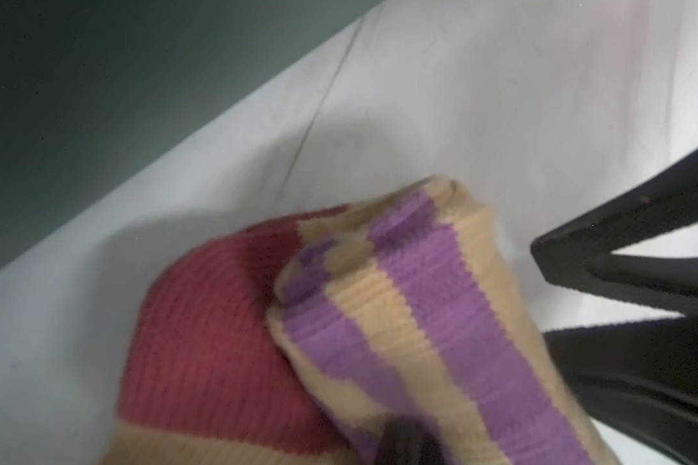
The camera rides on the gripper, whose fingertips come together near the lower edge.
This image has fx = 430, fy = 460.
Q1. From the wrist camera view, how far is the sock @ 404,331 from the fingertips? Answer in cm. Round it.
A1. 3

